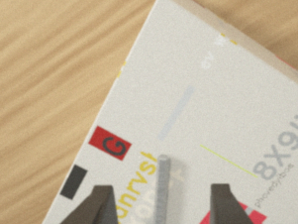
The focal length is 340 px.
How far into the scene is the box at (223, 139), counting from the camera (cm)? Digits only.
17.5
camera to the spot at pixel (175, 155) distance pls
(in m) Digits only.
0.182
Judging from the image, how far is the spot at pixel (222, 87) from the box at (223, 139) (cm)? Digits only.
2.8
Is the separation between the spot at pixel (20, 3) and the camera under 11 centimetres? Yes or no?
No.
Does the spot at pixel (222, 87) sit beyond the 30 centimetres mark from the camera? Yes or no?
No.
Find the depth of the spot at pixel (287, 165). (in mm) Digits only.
174
